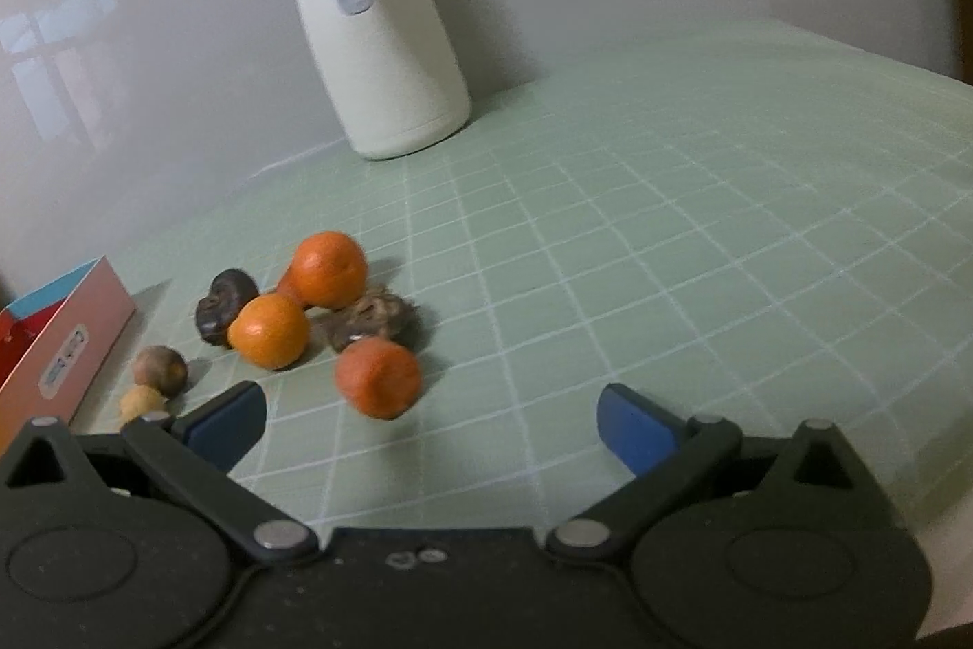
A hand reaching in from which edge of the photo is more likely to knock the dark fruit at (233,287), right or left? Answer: Left
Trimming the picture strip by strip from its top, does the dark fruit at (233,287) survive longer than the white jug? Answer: Yes
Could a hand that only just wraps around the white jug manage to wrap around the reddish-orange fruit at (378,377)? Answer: Yes
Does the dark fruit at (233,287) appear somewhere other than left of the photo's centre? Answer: No
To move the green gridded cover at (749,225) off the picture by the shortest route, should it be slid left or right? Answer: Right
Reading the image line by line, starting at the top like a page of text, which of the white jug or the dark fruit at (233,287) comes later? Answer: The dark fruit
